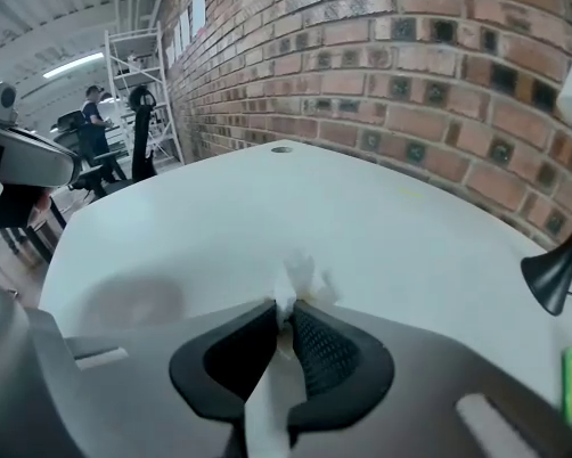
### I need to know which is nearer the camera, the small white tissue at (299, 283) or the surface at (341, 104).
Of the small white tissue at (299, 283) and the surface at (341, 104), the camera is closer to the small white tissue at (299, 283).

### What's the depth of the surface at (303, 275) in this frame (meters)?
The camera is separated from the surface at (303, 275) by 0.141 m.

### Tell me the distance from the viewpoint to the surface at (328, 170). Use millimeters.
From the viewpoint of this photo, the surface at (328, 170) is 309 mm away.

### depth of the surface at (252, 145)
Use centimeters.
The camera sees the surface at (252, 145) at a depth of 67.8 cm.

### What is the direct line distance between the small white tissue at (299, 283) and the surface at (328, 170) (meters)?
Between the small white tissue at (299, 283) and the surface at (328, 170), the distance is 0.242 m.

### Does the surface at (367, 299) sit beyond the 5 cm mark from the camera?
yes

